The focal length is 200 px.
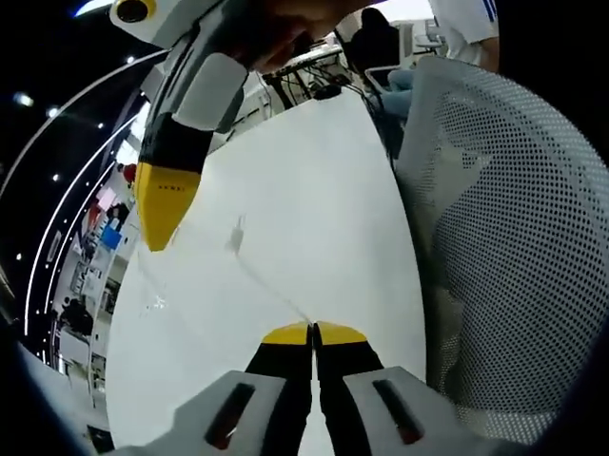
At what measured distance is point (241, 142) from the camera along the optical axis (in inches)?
27.46

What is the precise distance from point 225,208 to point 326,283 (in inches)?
12.77

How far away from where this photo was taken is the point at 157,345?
29.4cm

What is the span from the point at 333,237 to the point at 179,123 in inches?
8.45

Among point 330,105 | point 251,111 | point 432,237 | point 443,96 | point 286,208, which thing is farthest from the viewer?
point 251,111

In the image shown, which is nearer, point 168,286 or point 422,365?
point 422,365

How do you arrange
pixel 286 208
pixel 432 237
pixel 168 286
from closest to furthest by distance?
pixel 432 237 < pixel 286 208 < pixel 168 286

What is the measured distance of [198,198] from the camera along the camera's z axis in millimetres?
580

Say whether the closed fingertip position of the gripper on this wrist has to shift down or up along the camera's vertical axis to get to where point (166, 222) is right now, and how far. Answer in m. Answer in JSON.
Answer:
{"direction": "up", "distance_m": 0.053}

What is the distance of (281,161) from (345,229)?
10.33 inches

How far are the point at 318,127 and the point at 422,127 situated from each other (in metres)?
0.33

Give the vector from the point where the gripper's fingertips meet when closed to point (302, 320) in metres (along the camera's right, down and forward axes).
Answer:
(-0.006, 0.052, 0.083)

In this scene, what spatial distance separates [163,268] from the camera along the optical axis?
0.45m

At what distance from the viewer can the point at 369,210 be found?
9.79 inches

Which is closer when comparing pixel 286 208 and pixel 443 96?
pixel 443 96

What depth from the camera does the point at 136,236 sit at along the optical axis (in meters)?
1.66

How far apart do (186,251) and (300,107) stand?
58.8cm

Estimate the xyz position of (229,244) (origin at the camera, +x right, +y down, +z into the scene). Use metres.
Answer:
(-0.146, 0.029, 0.348)

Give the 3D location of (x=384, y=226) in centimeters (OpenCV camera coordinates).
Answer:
(8.8, -0.3, 22.5)

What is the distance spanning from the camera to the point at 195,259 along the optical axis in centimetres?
38.2

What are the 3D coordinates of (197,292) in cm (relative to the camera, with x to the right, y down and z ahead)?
(-20.9, 11.8, 32.1)

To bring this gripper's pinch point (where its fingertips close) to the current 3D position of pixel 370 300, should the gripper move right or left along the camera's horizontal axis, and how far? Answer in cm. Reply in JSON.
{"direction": "right", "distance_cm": 6.4}

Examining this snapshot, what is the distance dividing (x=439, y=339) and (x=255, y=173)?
18.68 inches

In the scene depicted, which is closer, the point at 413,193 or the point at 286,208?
the point at 413,193

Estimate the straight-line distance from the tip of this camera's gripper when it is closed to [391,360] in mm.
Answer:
105

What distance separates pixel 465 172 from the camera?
0.406ft

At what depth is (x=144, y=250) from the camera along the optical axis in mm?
664
